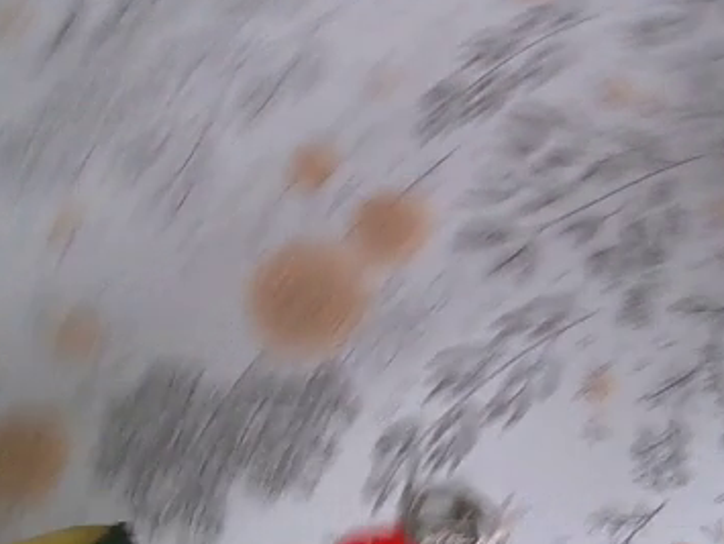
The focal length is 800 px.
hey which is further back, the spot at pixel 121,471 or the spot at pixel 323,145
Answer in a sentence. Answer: Of the spot at pixel 121,471 and the spot at pixel 323,145, the more distant from the viewpoint is the spot at pixel 323,145.
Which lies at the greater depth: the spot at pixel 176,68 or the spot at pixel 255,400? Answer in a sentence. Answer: In terms of distance to the camera, between the spot at pixel 176,68 and the spot at pixel 255,400 the larger belongs to the spot at pixel 176,68.
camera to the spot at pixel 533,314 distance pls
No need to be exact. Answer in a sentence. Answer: Looking through the camera, the spot at pixel 533,314 is about 29 centimeters away.
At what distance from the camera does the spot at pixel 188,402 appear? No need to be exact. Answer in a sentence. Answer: The spot at pixel 188,402 appears at a camera distance of 27 centimeters.
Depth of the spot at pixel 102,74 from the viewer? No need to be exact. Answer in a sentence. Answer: The estimated depth of the spot at pixel 102,74 from the camera is 32 centimeters.
